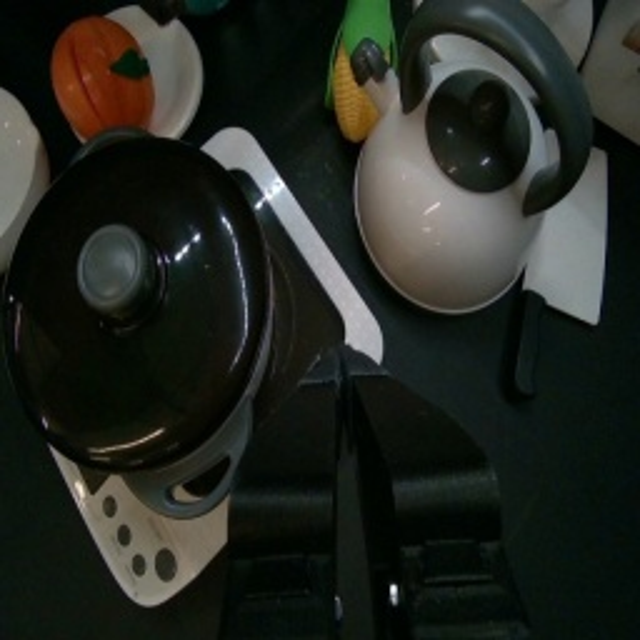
Okay, how far behind the spot at pixel (x=238, y=368) does the spot at pixel (x=346, y=533) sit in cm? No need to be exact. Answer in a sentence. Answer: The camera's distance to the spot at pixel (x=346, y=533) is greater than its distance to the spot at pixel (x=238, y=368) by 8cm.
The spot at pixel (x=326, y=208) is how far from the spot at pixel (x=581, y=436) in cm? No need to be exact. Answer in a sentence. Answer: Measured in 3D, the distance from the spot at pixel (x=581, y=436) to the spot at pixel (x=326, y=208) is 20cm.
How much further away from here is the spot at pixel (x=326, y=208) than the spot at pixel (x=181, y=341) in cm? No need to be exact. Answer in a sentence. Answer: Taking the spot at pixel (x=181, y=341) as the reference, the spot at pixel (x=326, y=208) is farther away by 12cm.
Using depth, how far is the spot at pixel (x=471, y=526) from the spot at pixel (x=346, y=533) in cm? No need to be exact. Answer in a sentence. Answer: The direct distance between the spot at pixel (x=471, y=526) and the spot at pixel (x=346, y=533) works out to 17cm.
Is the spot at pixel (x=581, y=436) further away from the camera than the spot at pixel (x=471, y=526)? (Y/N) Answer: Y
Let me know whether the spot at pixel (x=166, y=168) is farther from the camera than 30cm. (Y/N) Answer: N
What is the direct line distance between the spot at pixel (x=181, y=341) and the spot at pixel (x=166, y=168) in cm? No need to be exact. Answer in a sentence. Answer: The actual distance between the spot at pixel (x=181, y=341) and the spot at pixel (x=166, y=168) is close to 5cm.
